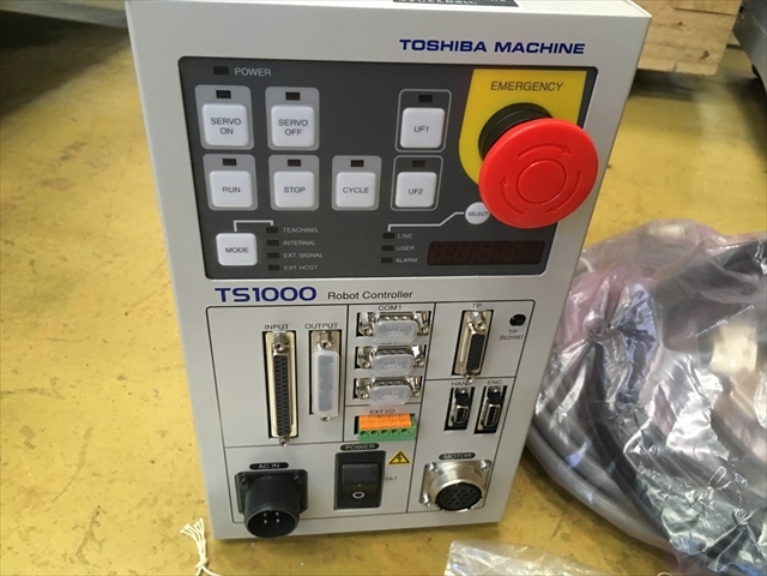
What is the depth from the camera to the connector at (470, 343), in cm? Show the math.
Edge pixels: (477, 310), (466, 376)
Physical size parallel to the image plane ≈ 3.1 cm
Size in pixels = √((477 − 466)² + (376 − 310)²) = 67 px
Focal length ≈ 640 px
Distance from the camera = focal length × physical size / size in pixels = 640 × 3.1 / 67 = 29.6 cm
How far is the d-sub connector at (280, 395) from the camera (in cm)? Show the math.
Edge pixels: (279, 331), (282, 445)
Physical size parallel to the image plane ≈ 5.3 cm
Size in pixels = √((282 − 279)² + (445 − 331)²) = 114 px
Distance from the camera = focal length × physical size / size in pixels = 640 × 5.3 / 114 = 29.8 cm
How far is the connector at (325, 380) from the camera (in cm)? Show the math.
Edge pixels: (325, 331), (325, 419)
Physical size parallel to the image plane ≈ 4.2 cm
Size in pixels = 419 − 331 = 88 px
Distance from the camera = focal length × physical size / size in pixels = 640 × 4.2 / 88 = 30.5 cm
